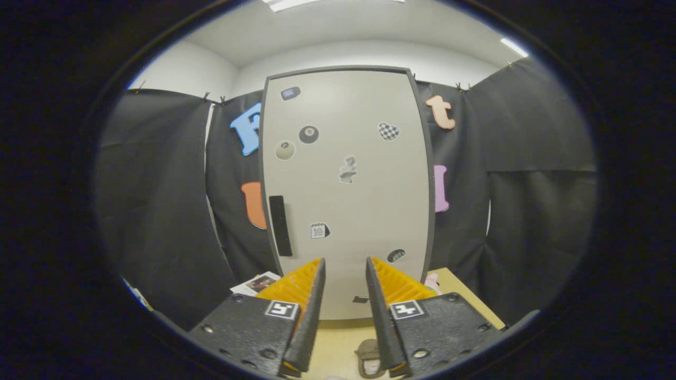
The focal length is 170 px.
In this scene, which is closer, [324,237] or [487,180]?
[324,237]

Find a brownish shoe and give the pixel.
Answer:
(368, 359)

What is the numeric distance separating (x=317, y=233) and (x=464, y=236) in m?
0.953

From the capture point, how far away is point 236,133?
0.823 metres

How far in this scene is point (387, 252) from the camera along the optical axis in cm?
31.4

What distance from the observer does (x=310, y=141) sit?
0.289 m

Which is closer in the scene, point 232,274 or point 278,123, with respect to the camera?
point 278,123

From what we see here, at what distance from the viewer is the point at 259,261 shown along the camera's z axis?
2.764ft

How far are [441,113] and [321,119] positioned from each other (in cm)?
84.2

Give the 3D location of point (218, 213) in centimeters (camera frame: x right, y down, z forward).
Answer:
(-73.2, 11.2, 82.1)

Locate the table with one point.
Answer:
(338, 340)

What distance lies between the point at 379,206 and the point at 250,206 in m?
0.765

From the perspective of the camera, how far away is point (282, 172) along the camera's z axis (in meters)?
0.298

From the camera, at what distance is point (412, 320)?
53mm

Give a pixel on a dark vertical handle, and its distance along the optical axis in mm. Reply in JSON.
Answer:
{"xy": [280, 226], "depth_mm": 303}

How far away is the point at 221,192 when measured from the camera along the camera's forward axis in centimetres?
81.9

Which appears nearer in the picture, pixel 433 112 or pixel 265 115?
pixel 265 115

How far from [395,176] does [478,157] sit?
2.937ft

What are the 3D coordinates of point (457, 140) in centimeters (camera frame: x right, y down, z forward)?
(63.0, -36.3, 76.5)

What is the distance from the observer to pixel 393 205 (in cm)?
30.2

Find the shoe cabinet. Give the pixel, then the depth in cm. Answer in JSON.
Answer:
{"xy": [346, 190], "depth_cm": 29.8}
